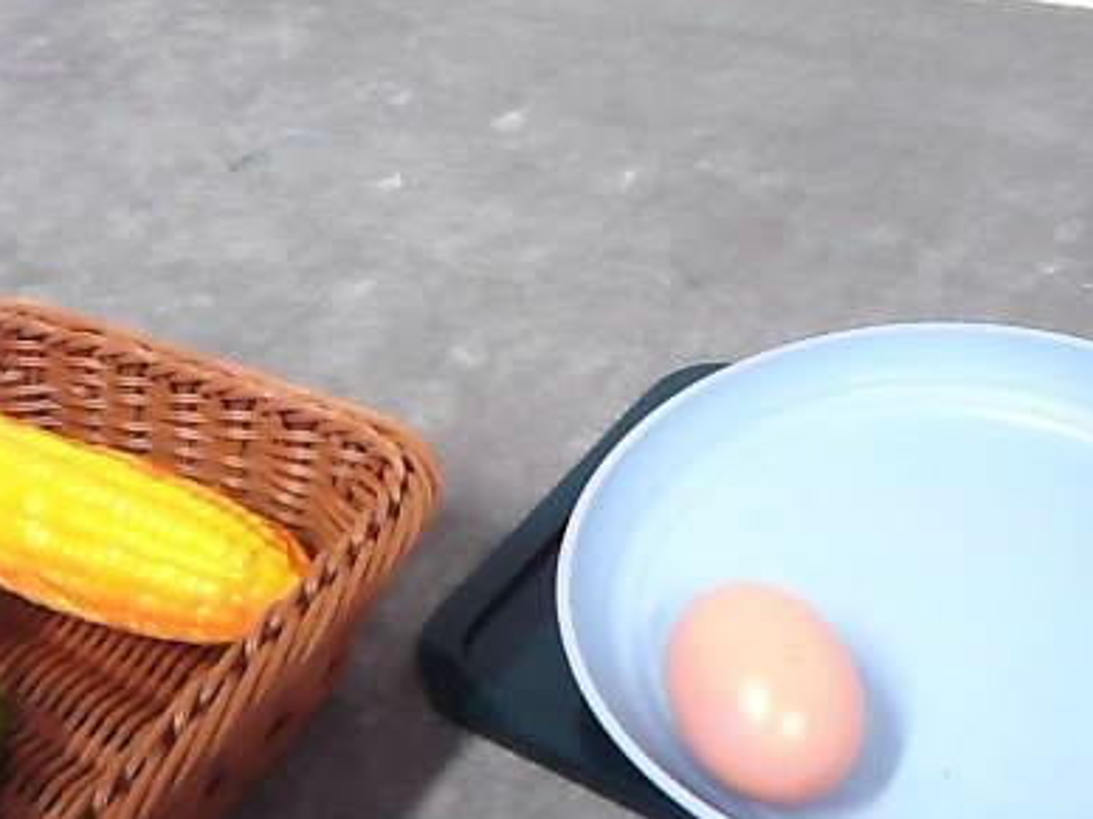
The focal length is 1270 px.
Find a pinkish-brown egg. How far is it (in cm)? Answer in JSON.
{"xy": [764, 682], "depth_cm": 28.4}
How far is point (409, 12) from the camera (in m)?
0.688
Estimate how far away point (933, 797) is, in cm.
30.2
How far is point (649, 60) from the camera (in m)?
0.625
